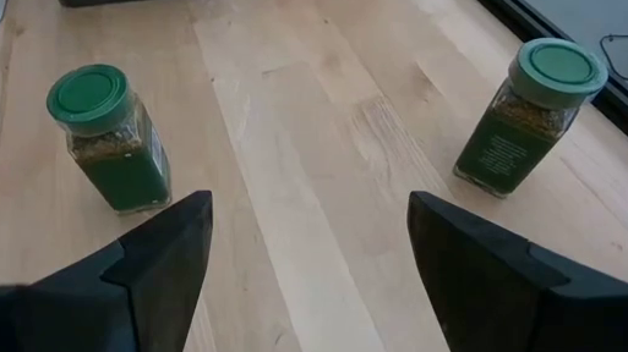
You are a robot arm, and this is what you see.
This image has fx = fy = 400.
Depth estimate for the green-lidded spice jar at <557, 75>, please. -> It's roughly 20.9 centimeters from the lens.
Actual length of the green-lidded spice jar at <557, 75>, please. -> Looks like 10.9 centimeters.
